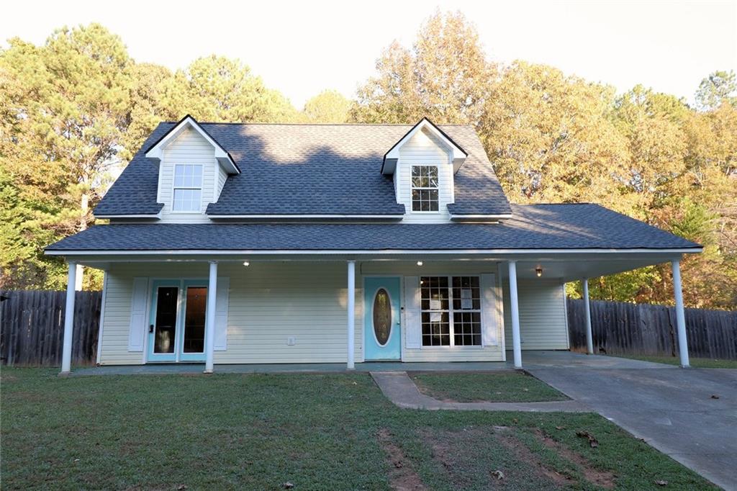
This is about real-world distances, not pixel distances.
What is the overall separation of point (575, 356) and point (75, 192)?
23884 mm

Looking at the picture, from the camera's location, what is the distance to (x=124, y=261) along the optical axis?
10492mm

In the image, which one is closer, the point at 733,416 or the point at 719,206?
the point at 733,416

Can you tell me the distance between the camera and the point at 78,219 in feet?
73.1

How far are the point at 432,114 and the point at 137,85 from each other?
17047 millimetres

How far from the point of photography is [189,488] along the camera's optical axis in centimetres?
390

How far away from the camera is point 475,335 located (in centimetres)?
1195

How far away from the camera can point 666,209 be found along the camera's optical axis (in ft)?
79.2

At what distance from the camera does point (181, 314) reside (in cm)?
1176

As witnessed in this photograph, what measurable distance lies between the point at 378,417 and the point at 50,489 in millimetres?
3728

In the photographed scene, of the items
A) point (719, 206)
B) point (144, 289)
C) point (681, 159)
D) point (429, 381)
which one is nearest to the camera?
point (429, 381)

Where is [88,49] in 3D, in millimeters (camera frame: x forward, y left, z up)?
(24188, 15314, 10741)

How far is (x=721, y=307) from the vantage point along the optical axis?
20.5 meters

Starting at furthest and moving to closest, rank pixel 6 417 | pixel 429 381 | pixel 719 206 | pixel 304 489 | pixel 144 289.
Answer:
pixel 719 206
pixel 144 289
pixel 429 381
pixel 6 417
pixel 304 489

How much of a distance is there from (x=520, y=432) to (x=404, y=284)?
6533 mm

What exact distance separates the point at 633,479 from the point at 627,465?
359 mm

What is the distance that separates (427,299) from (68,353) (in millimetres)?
8674

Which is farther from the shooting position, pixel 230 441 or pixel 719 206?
pixel 719 206

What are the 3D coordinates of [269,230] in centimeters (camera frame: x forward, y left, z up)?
(1125, 252, 39)

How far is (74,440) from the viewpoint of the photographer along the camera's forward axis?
16.9 feet

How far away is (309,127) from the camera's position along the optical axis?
626 inches

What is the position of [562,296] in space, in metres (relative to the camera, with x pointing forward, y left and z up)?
(14.95, -6.57, -1.74)

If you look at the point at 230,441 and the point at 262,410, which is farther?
the point at 262,410
